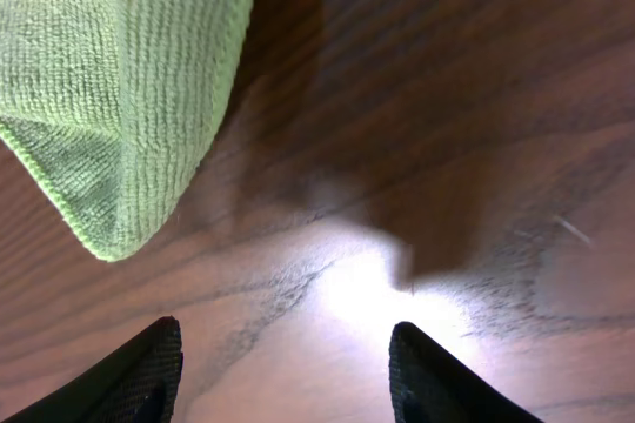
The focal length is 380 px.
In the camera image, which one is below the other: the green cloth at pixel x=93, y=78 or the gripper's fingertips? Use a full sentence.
In the camera image, the gripper's fingertips are below the green cloth at pixel x=93, y=78.

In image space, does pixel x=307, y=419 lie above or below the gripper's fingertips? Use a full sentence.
Pixel x=307, y=419 appears below the gripper's fingertips in the camera image.

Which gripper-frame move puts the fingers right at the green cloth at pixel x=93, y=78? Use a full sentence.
Getting the fingertips onto the green cloth at pixel x=93, y=78 requires moving 52 mm to the left, 61 mm up and 36 mm forward.

